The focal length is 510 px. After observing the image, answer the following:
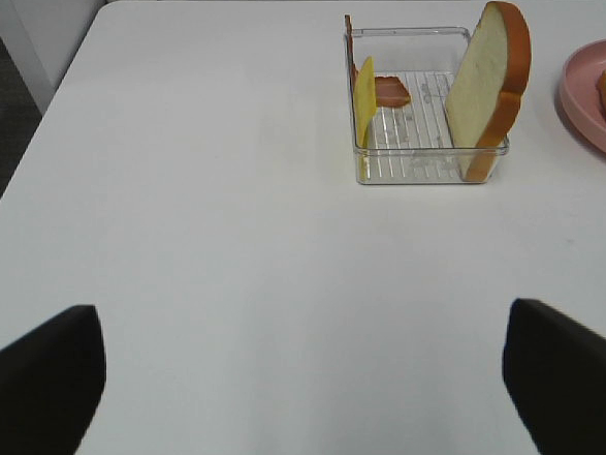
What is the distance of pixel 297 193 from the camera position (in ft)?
1.537

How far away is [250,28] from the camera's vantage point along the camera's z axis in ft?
2.085

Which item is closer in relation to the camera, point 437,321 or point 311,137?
point 437,321

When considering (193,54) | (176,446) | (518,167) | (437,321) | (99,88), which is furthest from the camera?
(193,54)

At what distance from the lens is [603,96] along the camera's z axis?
1.728ft

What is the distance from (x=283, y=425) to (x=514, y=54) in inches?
12.44

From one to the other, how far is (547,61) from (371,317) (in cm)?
40.2

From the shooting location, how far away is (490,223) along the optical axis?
0.446 m

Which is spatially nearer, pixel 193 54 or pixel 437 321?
pixel 437 321

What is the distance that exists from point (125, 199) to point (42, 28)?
0.241 meters

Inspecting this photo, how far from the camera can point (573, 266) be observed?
0.419 meters

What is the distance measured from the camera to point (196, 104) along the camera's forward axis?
0.547 metres

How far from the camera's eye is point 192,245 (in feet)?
1.421

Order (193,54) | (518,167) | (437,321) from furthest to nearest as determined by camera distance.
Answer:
1. (193,54)
2. (518,167)
3. (437,321)

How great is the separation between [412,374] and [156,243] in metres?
0.231

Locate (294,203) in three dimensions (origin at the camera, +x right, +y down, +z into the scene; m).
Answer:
(-0.008, -0.022, 0.462)

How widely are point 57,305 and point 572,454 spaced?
385mm

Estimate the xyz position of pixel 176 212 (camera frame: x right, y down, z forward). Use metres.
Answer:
(-0.113, -0.013, 0.455)

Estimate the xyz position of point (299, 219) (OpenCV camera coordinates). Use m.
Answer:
(-0.003, -0.007, 0.450)

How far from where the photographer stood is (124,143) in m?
0.510

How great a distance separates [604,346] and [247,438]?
0.284 m

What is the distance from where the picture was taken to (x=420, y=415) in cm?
34.7

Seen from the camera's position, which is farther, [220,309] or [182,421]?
[220,309]
